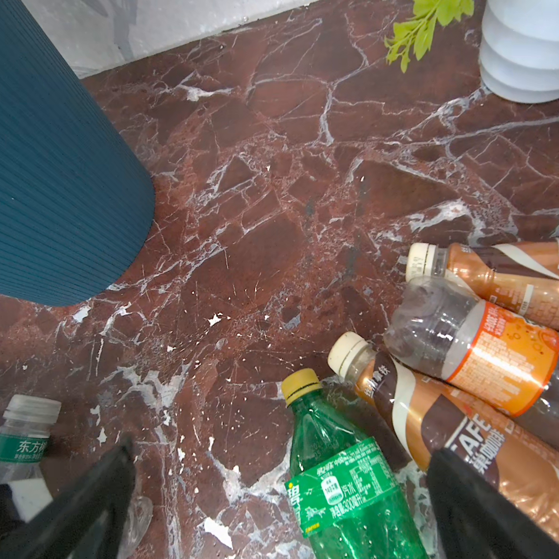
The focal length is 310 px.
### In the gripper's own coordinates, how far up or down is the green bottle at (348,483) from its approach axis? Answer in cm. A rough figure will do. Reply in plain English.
It's 11 centimeters down.

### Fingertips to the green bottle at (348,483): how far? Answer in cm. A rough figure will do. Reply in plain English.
13 centimeters away.

